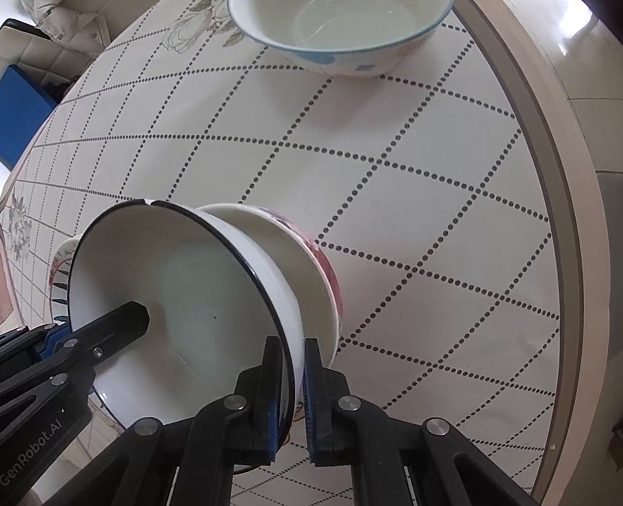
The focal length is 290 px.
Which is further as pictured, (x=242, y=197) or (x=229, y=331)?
(x=242, y=197)

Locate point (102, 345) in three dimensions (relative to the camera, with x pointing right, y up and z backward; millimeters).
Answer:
(-93, -40, -99)

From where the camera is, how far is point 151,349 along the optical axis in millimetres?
135

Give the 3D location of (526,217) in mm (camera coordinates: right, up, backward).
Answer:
(135, 25, -143)

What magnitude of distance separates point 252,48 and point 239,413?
0.730ft

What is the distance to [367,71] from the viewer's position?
128 millimetres

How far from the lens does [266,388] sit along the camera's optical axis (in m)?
0.082

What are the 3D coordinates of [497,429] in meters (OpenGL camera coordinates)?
(0.152, -0.135, -0.161)

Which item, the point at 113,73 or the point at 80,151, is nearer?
the point at 113,73

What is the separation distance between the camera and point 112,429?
298 millimetres

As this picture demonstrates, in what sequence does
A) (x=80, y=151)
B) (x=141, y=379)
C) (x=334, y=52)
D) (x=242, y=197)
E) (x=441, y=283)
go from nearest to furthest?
(x=334, y=52) < (x=141, y=379) < (x=441, y=283) < (x=242, y=197) < (x=80, y=151)

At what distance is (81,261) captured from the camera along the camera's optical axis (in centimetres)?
9.8

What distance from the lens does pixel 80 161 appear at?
0.764ft

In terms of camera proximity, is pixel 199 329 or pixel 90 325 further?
pixel 199 329

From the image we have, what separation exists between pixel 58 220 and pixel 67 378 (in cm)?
31.3

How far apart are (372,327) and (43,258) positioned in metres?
0.443

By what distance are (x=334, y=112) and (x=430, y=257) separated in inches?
4.17

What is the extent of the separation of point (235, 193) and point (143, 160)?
0.330ft

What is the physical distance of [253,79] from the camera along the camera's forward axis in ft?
0.572

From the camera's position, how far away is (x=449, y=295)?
16.3 cm

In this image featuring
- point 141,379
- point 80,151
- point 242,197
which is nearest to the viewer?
point 141,379

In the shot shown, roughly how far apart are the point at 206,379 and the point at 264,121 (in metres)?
0.167

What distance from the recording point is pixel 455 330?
164 mm
